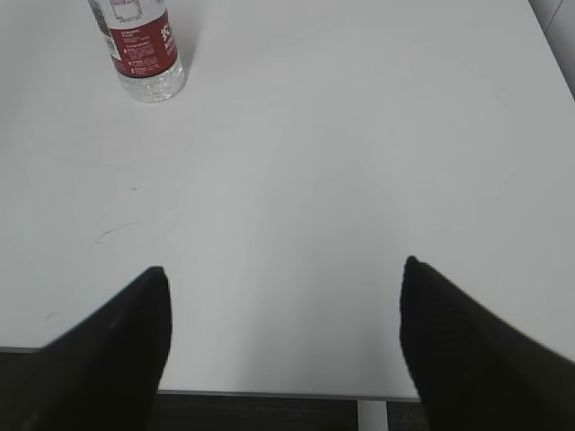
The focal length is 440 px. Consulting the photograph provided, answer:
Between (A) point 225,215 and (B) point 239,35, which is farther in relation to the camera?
(B) point 239,35

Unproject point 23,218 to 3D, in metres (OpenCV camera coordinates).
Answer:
(-0.223, 0.016, 0.374)

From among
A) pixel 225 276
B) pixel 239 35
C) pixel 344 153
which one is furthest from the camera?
pixel 239 35

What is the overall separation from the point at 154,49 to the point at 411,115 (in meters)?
0.255

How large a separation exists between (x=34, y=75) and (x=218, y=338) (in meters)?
0.351

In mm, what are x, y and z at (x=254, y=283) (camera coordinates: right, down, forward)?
(-27, 66, 345)

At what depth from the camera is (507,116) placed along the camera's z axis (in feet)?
1.471

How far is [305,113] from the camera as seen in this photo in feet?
1.468

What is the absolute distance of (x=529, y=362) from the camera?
73 millimetres

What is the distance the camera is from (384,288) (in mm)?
344

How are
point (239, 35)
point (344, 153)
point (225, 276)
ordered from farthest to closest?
1. point (239, 35)
2. point (344, 153)
3. point (225, 276)

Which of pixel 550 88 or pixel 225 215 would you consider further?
pixel 550 88

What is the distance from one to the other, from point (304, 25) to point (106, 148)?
271 millimetres

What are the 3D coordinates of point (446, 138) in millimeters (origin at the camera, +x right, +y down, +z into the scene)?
(153, -59, 432)

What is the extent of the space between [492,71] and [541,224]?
195 millimetres

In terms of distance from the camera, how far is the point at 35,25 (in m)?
0.517

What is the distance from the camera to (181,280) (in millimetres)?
345

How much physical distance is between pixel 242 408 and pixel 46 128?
0.317m

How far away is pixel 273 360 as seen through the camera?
314 mm

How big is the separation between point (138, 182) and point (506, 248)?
0.320 metres

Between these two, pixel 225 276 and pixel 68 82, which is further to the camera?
pixel 68 82

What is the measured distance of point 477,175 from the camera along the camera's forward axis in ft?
1.335

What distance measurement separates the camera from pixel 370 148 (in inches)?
16.66
